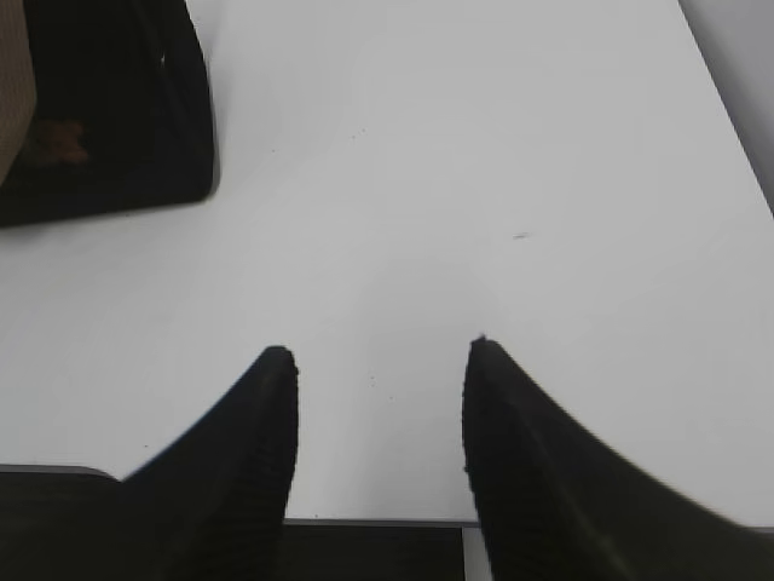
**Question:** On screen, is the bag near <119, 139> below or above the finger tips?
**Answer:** above

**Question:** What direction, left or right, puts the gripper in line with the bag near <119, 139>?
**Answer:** left

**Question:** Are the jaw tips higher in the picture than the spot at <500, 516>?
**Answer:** yes

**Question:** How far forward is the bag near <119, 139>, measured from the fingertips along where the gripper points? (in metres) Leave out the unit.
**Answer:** 0.269

